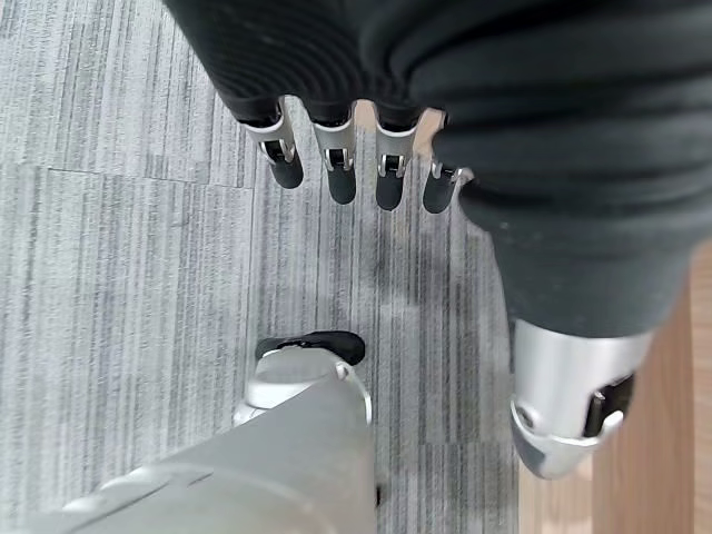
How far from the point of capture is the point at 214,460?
0.123 m

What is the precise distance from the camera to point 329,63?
70 millimetres

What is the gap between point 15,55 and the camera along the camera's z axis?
1.832 ft

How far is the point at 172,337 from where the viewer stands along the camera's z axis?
0.568 meters

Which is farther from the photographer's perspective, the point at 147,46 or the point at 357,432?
the point at 147,46

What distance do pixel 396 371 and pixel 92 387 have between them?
19.14 inches

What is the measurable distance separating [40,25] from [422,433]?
959mm

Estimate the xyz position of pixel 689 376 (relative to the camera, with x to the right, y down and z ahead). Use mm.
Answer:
(635, 175, 683)

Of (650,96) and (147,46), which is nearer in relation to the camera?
(650,96)

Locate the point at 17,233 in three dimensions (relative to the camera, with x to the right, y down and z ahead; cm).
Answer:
(-53.6, -8.3, 53.8)

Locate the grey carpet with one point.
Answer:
(121, 277)

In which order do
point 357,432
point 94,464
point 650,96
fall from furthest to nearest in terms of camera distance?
point 94,464 > point 357,432 > point 650,96

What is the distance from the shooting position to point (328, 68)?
7.2 centimetres

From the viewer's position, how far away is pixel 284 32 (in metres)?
0.064

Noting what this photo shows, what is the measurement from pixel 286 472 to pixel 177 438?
53.5 centimetres

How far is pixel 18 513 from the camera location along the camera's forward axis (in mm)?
506

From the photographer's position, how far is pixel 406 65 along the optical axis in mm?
61

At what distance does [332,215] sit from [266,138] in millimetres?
487
